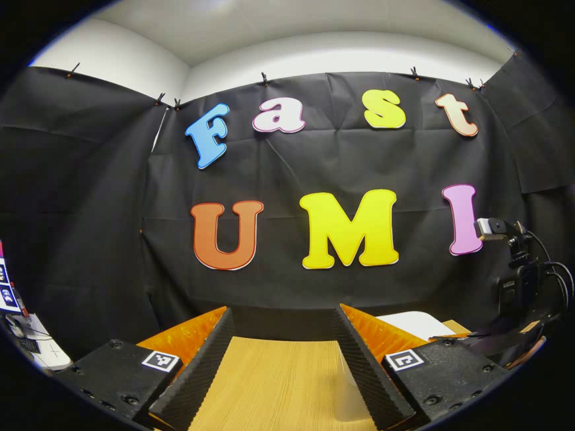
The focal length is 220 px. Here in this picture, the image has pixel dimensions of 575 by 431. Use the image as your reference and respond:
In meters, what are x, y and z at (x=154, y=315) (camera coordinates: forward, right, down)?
(0.725, -0.612, 0.515)

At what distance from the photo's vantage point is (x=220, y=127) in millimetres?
830

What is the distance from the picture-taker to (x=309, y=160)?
2.469 feet

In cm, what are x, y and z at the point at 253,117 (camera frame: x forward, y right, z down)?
(80.3, -14.3, -47.3)

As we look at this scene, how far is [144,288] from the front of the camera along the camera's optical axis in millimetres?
721

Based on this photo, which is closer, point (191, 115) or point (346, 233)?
point (346, 233)

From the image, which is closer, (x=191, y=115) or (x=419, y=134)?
(x=419, y=134)

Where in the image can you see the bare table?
(277, 388)

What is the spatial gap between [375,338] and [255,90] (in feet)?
3.502

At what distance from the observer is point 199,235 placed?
77.9 cm

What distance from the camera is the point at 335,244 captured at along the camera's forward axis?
0.711 meters

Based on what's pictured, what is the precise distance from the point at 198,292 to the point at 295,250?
1.477 ft

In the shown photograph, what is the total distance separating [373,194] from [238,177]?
50.9 centimetres

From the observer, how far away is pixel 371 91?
2.411ft

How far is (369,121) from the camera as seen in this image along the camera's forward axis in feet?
2.404

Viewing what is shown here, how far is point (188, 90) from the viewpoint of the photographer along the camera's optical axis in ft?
3.385

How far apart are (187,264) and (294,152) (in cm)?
66.2

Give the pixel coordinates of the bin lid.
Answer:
(416, 323)
